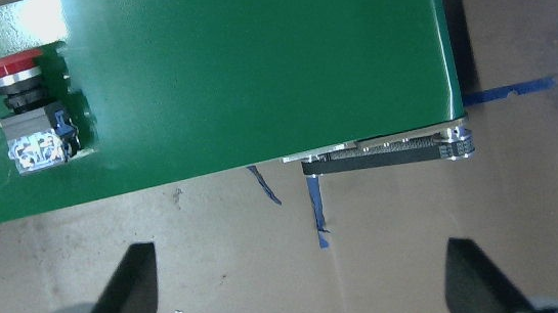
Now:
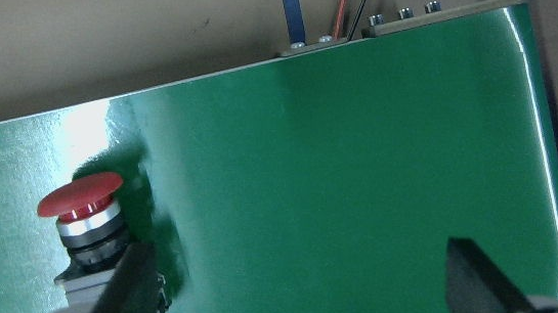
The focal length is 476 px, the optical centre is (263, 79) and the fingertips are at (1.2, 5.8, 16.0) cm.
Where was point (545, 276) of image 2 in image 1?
[436, 103]
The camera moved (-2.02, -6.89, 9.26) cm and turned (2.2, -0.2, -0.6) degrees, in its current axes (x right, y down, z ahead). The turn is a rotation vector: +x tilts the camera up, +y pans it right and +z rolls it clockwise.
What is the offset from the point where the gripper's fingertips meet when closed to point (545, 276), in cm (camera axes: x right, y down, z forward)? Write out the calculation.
Same point in image 1: (436, 103)
Lens distortion: small
Without the rotation = (436, 103) rotated by (-2.2, 0.2, 0.6) degrees = (438, 123)
Parallax in y = 123 − 276 = -153 px
Pixels from centre = 123 − 79 = 44 px
Depth = (focal length × move down − pixels from centre × move ahead) ÷ parallax = (476 × (-6.89) − 44 × 9.26) ÷ (-153) = (-3279.64 − 407.44) ÷ (-153) = -3687.08 ÷ (-153) = 24.1 cm
Right of the camera = (x − centre x) × depth ÷ focal length = (545 − 263) × 24.1 ÷ 476 = 14.3 cm
Down from the camera = (y − centre y) × depth ÷ focal length = (276 − 79) × 24.1 ÷ 476 = 10.0 cm
Offset = (right, down, depth) − fingertips = (14.3, 10.0, 24.1) − (1.2, 5.8, 16.0) = (13.1, 4.2, 8.1) cm
Is that point where the fingertips would close? no
